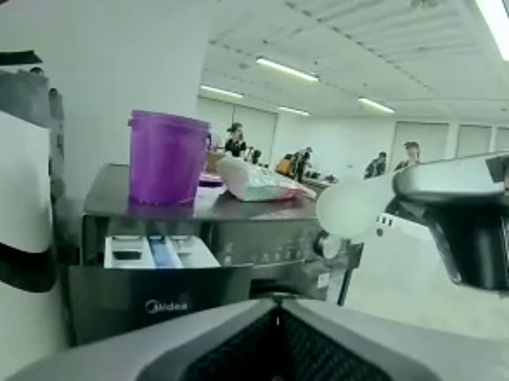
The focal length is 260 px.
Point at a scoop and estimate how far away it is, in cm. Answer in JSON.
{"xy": [352, 210], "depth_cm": 18.7}
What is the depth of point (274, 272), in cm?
50.9
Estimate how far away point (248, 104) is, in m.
5.60
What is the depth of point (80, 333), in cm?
21.9
